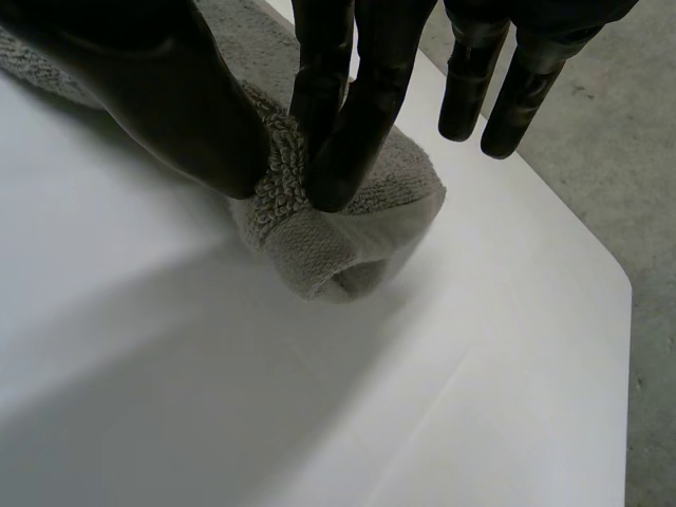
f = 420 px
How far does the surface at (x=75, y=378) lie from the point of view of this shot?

It's about 12.9 cm away.

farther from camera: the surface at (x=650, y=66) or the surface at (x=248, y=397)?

The surface at (x=650, y=66) sits farther back.

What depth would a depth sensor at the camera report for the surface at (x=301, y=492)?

Around 15.4 cm.

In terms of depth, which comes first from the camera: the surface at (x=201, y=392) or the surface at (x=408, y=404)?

Going with the surface at (x=201, y=392).

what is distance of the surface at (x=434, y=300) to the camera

Somewhere near 26.3 cm.

